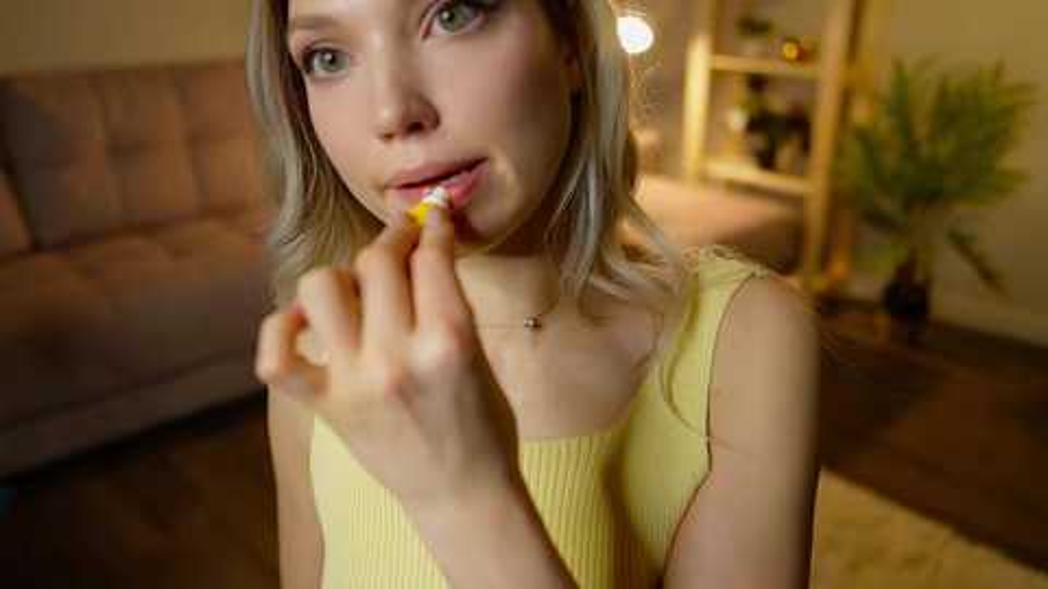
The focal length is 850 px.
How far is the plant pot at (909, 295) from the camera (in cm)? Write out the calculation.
Endpoints: (911, 256), (906, 343)
Physical size ~ 29.0 cm
Size in the image = sqrt((911 - 906)**2 + (343 - 256)**2) = 87 px
Distance from the camera = focal length * physical size / size in the image = 850 * 29.0 / 87 = 283.3 cm
